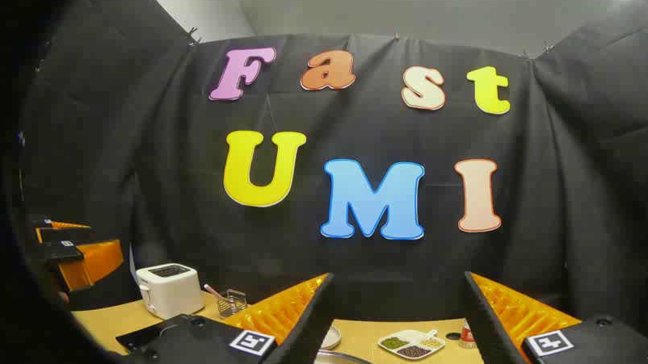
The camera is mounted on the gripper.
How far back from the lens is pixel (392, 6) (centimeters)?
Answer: About 166.5 centimeters from the camera.
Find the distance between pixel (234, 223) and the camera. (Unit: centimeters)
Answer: I'd say 96.7 centimeters.
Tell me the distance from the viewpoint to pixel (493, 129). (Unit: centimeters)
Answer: I'd say 84.9 centimeters.
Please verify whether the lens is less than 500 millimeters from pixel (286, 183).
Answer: No.
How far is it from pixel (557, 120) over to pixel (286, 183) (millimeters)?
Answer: roughly 1123 millimeters
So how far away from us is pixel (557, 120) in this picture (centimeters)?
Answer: Somewhere near 69.9 centimeters.
